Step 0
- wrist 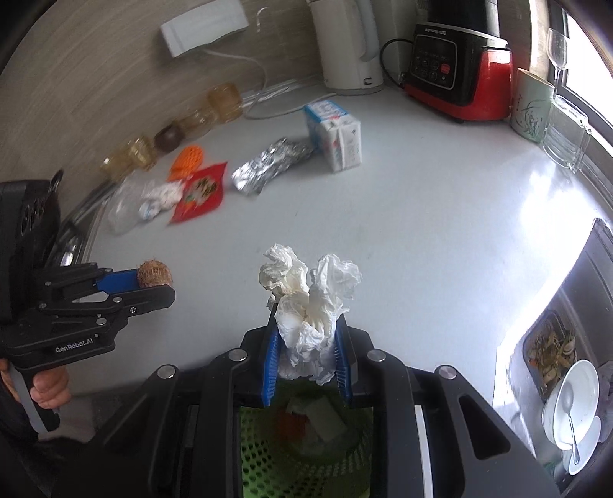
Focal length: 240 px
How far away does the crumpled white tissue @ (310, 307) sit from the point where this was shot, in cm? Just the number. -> 10.1
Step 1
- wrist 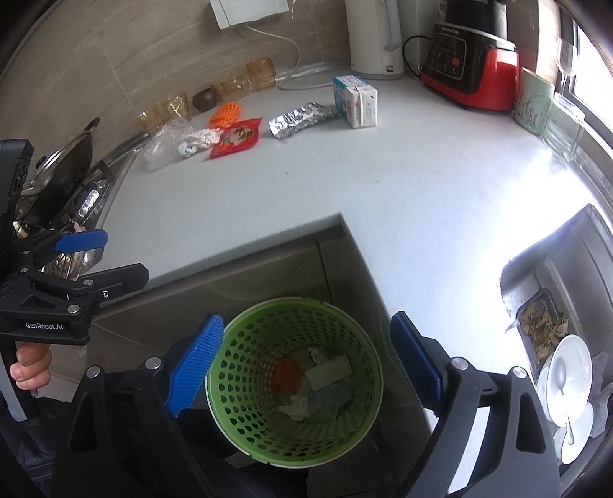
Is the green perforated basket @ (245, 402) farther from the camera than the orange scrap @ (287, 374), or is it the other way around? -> orange scrap
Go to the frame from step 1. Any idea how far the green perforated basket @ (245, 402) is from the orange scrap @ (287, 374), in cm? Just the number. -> 15.0
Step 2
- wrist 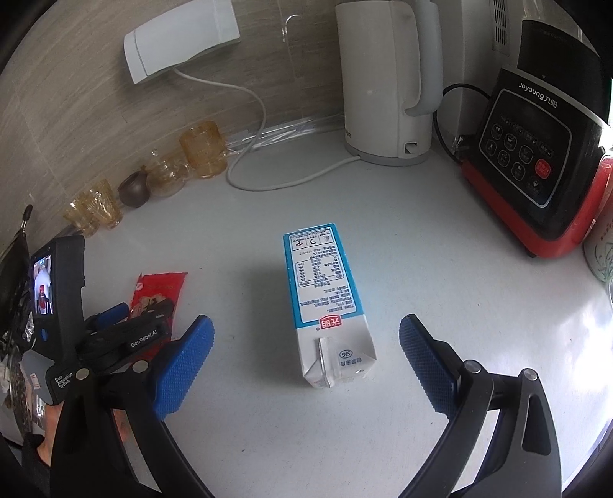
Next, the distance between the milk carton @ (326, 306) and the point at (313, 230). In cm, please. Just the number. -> 6.2
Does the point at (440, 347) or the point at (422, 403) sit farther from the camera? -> point at (422, 403)
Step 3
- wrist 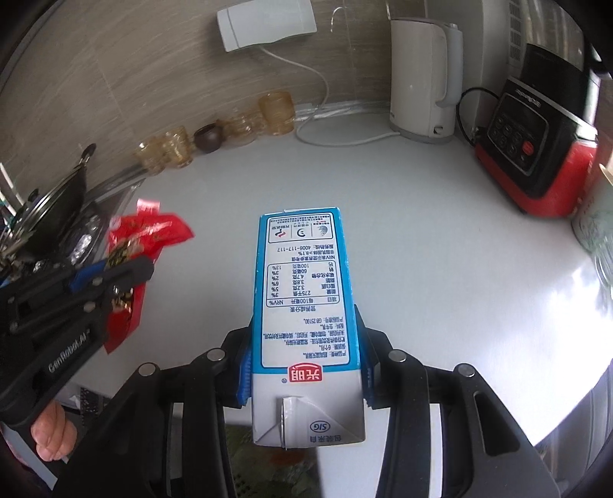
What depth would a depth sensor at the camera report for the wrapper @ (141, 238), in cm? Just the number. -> 12.4
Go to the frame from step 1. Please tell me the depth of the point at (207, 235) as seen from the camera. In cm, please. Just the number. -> 25.7
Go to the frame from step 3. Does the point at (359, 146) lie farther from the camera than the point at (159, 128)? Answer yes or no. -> no
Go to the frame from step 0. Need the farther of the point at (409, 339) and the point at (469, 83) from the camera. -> point at (469, 83)
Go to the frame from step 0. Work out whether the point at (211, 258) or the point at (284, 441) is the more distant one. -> point at (284, 441)
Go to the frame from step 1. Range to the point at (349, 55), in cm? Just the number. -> 53.8
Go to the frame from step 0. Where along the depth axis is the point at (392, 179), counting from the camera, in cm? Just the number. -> 26.4
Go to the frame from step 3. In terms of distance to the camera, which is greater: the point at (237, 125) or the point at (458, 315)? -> point at (237, 125)
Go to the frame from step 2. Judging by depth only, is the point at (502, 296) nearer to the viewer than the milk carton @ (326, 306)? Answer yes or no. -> no
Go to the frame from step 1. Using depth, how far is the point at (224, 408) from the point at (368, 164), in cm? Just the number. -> 41.6
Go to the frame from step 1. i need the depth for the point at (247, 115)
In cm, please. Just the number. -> 44.0
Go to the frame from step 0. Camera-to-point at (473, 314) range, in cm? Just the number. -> 15.8
